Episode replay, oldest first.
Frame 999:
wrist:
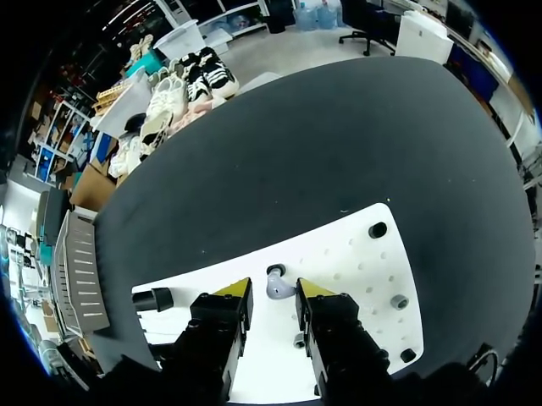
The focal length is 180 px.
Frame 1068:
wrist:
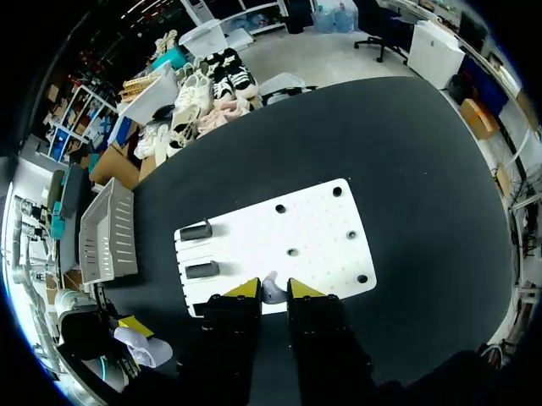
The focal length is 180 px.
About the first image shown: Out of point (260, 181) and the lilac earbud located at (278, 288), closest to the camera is the lilac earbud located at (278, 288).
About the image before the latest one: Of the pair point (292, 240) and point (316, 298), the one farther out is point (292, 240).
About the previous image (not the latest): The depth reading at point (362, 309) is 4 inches.
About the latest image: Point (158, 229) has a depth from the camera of 12 inches.
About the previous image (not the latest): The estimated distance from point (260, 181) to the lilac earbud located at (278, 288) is 4 inches.
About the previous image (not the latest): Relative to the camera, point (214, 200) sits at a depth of 7 inches.
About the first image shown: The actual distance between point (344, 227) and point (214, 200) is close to 5 inches.
